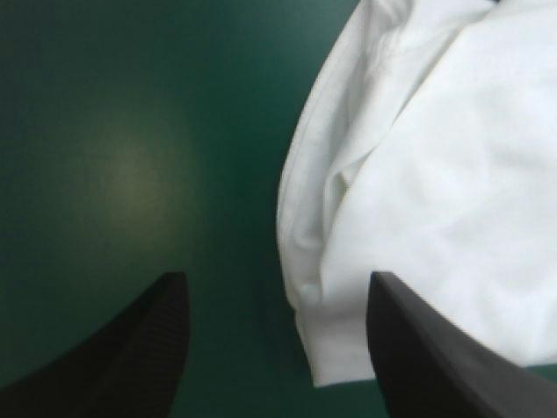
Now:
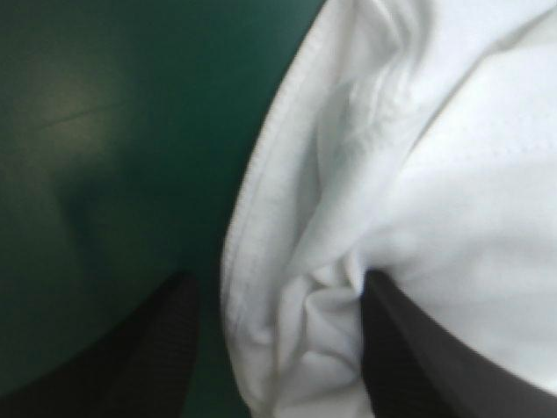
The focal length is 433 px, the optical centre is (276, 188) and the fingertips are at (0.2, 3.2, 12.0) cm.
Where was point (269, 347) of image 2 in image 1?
[308, 251]
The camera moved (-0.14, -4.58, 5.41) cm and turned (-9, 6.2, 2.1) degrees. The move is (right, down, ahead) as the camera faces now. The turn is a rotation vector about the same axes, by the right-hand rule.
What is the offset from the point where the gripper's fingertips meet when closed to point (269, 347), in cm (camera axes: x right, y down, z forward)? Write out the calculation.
Match in image 1: (308, 251)
Lens distortion: small
Without the rotation = (308, 251) rotated by (9, -6.2, -2.1) degrees = (262, 182)
Parallax in y = 182 - 347 = -165 px
Pixels from centre = 182 - 188 = -6 px
Depth = (focal length * move down - pixels from centre * move ahead) / parallax = (433 * (-4.58) - (-6) * 5.41) / (-165) = (-1983.14 - (-32.46)) / (-165) = -1950.68 / (-165) = 11.8 cm
Right of the camera = (x - centre x) * depth / focal length = (269 - 276) * 11.8 / 433 = -0.2 cm
Down from the camera = (y - centre y) * depth / focal length = (347 - 188) * 11.8 / 433 = 4.3 cm
Offset = (right, down, depth) - fingertips = (-0.2, 4.3, 11.8) - (0.2, 3.2, 12.0) = (-0.4, 1.1, -0.2) cm
Between the fingers? maybe
